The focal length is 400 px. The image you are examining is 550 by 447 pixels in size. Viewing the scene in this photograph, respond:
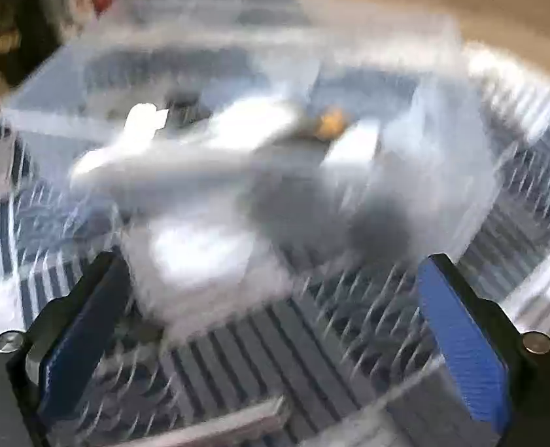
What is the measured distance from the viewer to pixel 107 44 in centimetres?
26.7

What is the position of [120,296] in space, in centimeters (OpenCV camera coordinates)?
(-4.2, 2.1, 10.5)

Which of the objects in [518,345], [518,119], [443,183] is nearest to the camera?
[518,345]

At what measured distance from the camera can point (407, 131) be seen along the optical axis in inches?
10.85

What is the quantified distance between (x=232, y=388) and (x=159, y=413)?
0.119 feet

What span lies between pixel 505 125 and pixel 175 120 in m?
0.250

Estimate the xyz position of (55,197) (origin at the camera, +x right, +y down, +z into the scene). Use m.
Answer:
(-0.147, -0.012, 0.243)

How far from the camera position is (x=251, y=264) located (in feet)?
0.705

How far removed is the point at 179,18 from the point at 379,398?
0.980 feet

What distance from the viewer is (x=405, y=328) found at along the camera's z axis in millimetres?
190

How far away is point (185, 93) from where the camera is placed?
0.307m

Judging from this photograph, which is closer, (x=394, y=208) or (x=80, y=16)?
(x=394, y=208)

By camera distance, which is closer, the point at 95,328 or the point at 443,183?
the point at 95,328

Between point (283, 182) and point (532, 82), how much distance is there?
0.254 meters

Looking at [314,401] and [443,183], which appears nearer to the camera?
[443,183]

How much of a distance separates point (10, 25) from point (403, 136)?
35.7cm

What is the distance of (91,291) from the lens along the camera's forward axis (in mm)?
92

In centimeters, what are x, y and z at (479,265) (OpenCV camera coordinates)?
(11.5, 2.7, 20.8)

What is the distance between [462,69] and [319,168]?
4.41 inches

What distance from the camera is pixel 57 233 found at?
0.227m

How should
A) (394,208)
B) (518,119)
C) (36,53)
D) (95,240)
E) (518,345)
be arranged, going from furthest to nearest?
(36,53) → (518,119) → (95,240) → (394,208) → (518,345)

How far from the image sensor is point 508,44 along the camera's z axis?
316mm

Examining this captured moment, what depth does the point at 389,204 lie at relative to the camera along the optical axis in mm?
169
